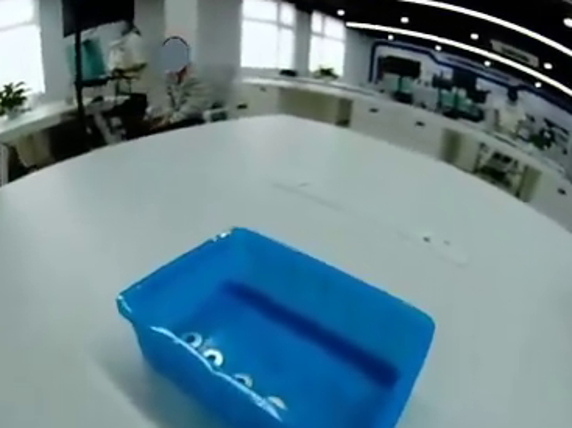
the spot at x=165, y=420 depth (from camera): 153 millimetres
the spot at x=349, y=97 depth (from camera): 2737 millimetres
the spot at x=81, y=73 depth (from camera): 1423 millimetres
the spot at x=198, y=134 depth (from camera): 772 millimetres
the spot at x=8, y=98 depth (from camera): 2031 millimetres
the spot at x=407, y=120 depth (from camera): 2403 millimetres
